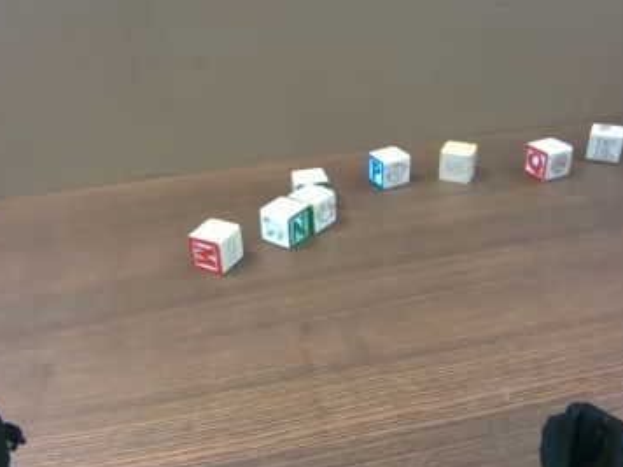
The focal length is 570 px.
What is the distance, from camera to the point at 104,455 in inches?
11.74

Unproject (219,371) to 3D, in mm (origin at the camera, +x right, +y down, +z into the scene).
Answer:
(-57, 86, 350)

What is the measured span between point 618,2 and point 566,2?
6.2cm

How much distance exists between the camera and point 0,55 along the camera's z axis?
51.4 centimetres

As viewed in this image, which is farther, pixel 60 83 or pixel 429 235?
pixel 60 83

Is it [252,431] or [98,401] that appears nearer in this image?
[252,431]

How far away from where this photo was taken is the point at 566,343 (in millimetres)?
358

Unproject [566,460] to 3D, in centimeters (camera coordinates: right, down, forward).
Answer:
(4.2, 3.7, 9.5)

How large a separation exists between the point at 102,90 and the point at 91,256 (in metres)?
0.18

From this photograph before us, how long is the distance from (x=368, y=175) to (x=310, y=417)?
317mm

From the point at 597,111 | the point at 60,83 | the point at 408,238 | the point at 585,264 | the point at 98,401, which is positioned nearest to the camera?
the point at 98,401

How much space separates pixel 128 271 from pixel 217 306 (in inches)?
3.68

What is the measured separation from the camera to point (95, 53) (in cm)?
53.2

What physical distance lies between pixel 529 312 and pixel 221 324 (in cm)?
20.8

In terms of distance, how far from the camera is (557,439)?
0.10 m

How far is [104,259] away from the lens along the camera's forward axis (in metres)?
0.47

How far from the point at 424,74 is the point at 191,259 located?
1.071 feet

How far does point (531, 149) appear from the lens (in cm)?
55.5

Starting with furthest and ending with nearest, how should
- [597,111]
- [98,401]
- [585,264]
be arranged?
[597,111]
[585,264]
[98,401]

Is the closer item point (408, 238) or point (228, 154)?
point (408, 238)

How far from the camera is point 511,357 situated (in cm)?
35.0

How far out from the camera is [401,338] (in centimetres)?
36.9

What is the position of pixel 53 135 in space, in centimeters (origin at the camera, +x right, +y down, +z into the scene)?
(-26.1, -9.9, 56.1)
